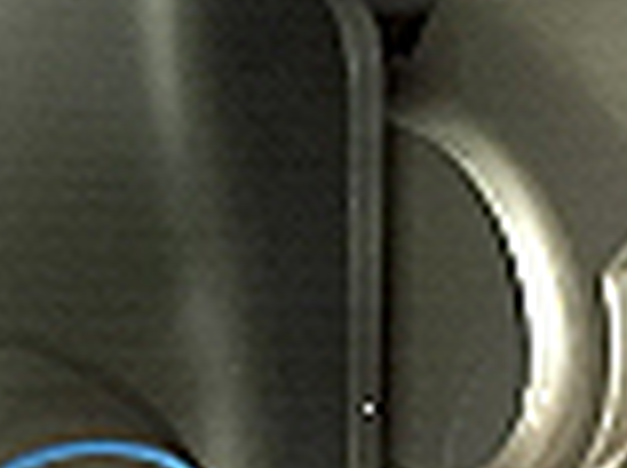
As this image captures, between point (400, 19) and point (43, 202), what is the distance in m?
0.148

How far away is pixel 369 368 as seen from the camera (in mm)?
193

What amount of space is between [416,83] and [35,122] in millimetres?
96

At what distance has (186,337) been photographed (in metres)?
0.201

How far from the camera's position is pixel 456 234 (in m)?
0.172

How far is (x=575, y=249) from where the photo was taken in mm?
155

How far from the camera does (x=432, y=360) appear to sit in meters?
0.186

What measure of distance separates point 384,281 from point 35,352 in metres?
0.095

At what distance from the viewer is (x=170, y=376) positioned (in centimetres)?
19.9

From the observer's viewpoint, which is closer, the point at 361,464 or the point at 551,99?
the point at 551,99

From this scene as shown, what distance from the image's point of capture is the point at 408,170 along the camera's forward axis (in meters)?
0.182

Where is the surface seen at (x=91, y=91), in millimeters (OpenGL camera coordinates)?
(-58, 37, -184)

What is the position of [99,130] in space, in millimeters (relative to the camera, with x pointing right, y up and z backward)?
(-56, 27, -185)

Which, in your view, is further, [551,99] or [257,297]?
[257,297]

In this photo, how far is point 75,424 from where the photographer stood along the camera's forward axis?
0.608 ft

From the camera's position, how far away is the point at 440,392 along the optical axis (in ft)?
0.606

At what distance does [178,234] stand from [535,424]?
0.104 m

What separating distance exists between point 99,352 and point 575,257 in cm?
12.1

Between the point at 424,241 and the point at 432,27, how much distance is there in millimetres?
51

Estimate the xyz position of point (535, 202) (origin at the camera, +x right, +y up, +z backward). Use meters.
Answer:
(0.047, 0.006, -0.160)

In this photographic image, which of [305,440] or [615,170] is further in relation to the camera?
[305,440]
